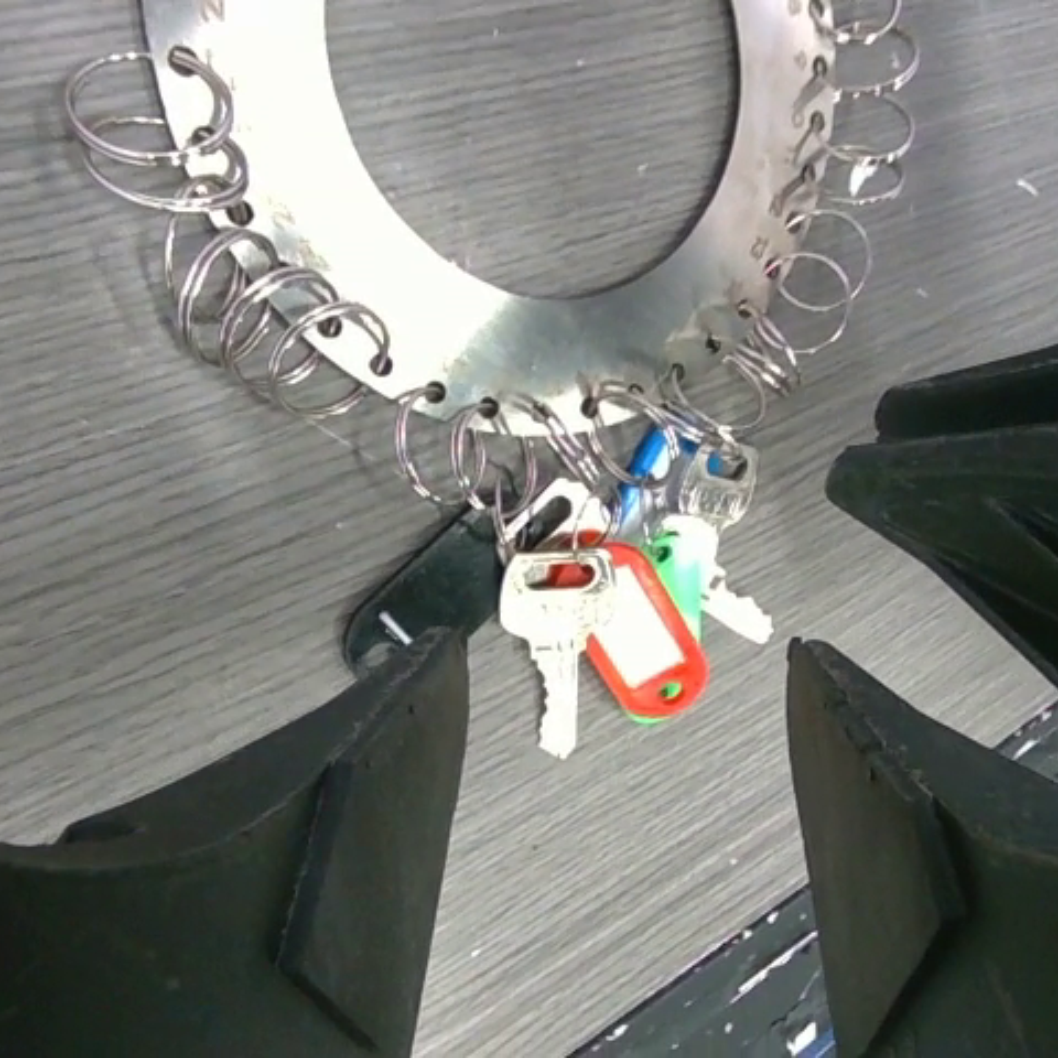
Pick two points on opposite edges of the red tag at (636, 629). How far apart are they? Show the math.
Real size ≈ 2.2 cm
Edges: (591, 657), (676, 606)
Apparent size = √((676 − 591)² + (657 − 606)²) = 99 px
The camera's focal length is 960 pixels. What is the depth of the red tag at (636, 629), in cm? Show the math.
Depth = focal length × real size / apparent size = 960 × 2.2 / 99 = 21.3 cm
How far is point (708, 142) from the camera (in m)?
0.203
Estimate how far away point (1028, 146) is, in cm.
26.0
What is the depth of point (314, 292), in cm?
16.5
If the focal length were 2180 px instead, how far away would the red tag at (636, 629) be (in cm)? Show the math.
Depth = focal length × real size / apparent size = 2180 × 2.2 / 99 = 48.4 cm
